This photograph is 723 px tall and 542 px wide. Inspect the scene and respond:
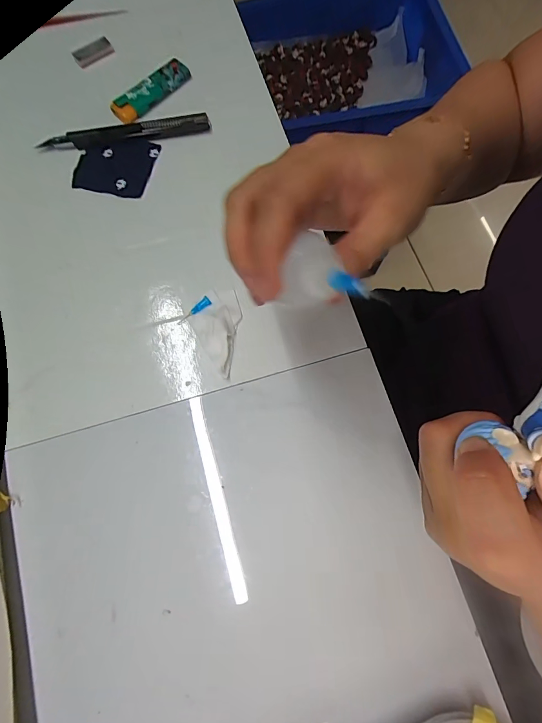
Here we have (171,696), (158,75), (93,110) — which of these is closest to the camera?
(171,696)

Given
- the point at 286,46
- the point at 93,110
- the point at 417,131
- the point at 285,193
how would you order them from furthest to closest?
the point at 286,46 > the point at 93,110 > the point at 417,131 > the point at 285,193

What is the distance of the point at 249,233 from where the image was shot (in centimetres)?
16.2

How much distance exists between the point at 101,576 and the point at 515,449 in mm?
260

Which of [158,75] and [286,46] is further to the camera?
[286,46]

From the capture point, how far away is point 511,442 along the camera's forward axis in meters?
0.122

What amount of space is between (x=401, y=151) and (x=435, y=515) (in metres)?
0.168

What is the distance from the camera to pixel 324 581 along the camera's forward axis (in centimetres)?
25.3

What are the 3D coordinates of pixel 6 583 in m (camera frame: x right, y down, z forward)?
(-0.161, 0.136, 0.223)

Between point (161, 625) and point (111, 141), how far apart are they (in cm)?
37.6

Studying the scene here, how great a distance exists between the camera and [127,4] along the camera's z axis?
36.5 cm

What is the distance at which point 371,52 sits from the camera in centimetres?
90.5

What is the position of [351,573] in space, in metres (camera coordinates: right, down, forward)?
(0.056, 0.147, 0.254)

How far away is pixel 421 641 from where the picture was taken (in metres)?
0.231

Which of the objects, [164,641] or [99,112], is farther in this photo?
[99,112]

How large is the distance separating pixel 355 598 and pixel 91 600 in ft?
0.573

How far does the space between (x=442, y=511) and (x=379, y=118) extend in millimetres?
784

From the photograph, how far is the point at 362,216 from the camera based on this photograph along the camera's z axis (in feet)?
0.560

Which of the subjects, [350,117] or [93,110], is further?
[350,117]

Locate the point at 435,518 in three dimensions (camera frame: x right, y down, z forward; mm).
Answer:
(66, 63, 147)

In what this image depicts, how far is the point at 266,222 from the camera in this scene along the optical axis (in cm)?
14.8

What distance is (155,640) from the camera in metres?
0.236

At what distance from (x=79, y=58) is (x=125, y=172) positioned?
13.0 cm
